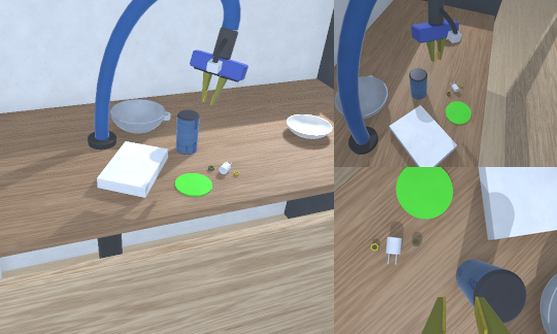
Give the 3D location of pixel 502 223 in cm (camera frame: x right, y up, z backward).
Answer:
(9.8, 4.6, -26.8)

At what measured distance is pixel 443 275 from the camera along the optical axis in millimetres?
294

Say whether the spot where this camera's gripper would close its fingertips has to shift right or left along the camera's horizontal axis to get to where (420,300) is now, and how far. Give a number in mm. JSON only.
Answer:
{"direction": "left", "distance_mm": 58}

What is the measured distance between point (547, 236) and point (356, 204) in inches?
14.57

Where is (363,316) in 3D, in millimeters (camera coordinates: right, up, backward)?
(-149, -121, -282)

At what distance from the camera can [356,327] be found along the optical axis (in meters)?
0.28

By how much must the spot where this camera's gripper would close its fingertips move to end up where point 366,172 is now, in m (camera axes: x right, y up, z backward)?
(-0.148, 0.177, -0.155)

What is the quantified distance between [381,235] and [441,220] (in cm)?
11.1

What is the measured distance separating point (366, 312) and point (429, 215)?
0.21 m

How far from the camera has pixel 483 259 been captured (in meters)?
0.30

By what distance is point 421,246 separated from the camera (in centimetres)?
28.7

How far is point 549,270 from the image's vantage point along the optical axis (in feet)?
1.04

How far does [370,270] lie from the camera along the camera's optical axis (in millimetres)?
279

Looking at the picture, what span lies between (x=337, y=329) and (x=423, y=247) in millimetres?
213

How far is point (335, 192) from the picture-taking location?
266 mm

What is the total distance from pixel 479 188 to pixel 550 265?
0.698 feet

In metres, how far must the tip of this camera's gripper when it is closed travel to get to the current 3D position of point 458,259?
0.18

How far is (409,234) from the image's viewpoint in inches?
11.16

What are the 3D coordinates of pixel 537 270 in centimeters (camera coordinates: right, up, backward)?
(18.8, -4.1, -31.6)

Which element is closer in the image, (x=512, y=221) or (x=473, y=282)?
(x=473, y=282)

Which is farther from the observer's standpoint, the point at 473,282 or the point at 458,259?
the point at 458,259

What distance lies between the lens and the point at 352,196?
10.60 inches

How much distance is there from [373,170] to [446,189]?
132 millimetres
